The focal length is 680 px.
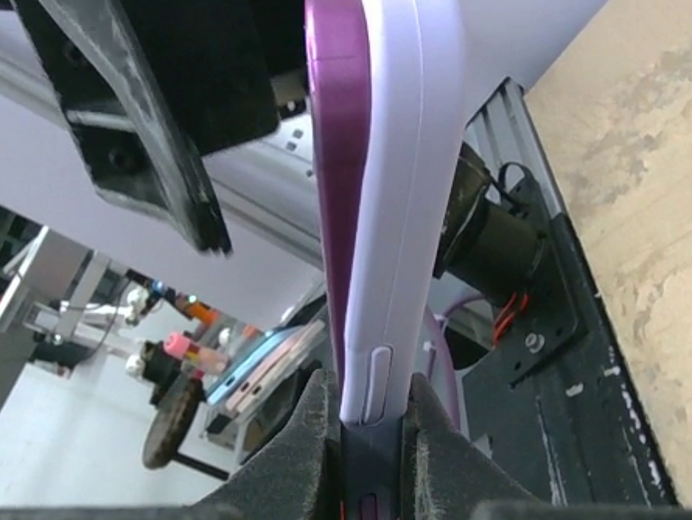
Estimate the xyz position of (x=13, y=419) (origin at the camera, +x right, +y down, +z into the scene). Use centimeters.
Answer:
(-130.7, 62.9, 266.9)

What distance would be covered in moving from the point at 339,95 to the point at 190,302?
152.8 centimetres

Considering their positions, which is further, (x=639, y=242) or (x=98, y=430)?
(x=98, y=430)

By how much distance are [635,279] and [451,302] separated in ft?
0.639

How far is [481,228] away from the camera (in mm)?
479

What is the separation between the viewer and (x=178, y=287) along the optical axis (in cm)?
111.0

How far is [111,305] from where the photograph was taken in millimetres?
1544

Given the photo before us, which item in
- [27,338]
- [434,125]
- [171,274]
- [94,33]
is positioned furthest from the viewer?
[27,338]

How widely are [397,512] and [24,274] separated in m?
1.244

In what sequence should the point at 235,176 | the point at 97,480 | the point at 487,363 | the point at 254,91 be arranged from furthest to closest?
1. the point at 97,480
2. the point at 235,176
3. the point at 487,363
4. the point at 254,91

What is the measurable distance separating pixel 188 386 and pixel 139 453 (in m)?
1.194

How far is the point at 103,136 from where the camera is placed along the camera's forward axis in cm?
20.0

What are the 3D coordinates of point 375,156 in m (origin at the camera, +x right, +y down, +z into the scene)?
(0.003, -0.012, 0.079)

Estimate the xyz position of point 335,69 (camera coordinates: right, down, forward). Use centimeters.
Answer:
(-0.1, -2.2, 7.9)

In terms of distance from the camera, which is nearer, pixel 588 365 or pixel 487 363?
pixel 588 365

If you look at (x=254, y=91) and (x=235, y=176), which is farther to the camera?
(x=235, y=176)

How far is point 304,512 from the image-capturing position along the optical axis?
0.074 m

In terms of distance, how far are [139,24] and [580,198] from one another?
397 millimetres

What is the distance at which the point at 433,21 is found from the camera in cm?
7.5

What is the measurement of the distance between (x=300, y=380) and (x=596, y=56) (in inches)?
17.98

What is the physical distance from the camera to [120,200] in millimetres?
192

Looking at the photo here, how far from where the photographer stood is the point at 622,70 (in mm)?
549

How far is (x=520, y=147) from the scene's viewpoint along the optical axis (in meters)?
0.636
